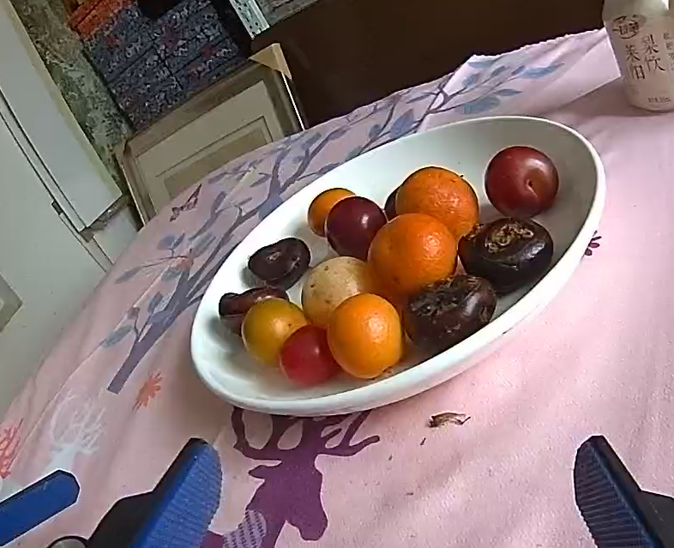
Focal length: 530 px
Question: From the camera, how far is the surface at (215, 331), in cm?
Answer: 32.2 cm

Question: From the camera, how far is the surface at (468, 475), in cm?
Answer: 18.4 cm

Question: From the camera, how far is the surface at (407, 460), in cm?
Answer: 20.5 cm

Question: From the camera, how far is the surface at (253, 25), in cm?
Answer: 124.3 cm

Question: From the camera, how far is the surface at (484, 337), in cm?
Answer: 18.7 cm

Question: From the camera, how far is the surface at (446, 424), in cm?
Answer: 21.0 cm

